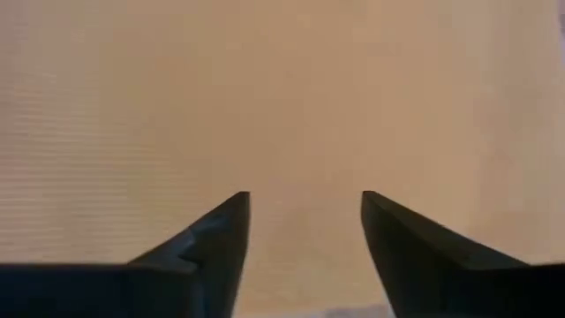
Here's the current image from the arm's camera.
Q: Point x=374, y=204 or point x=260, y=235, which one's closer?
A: point x=374, y=204
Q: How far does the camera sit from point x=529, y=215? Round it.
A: 22 cm
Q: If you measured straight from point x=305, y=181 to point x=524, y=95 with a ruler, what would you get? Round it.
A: 19 cm
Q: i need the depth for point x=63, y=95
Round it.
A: 14 cm
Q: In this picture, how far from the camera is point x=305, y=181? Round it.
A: 17 cm
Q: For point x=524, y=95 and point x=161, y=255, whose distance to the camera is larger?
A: point x=524, y=95
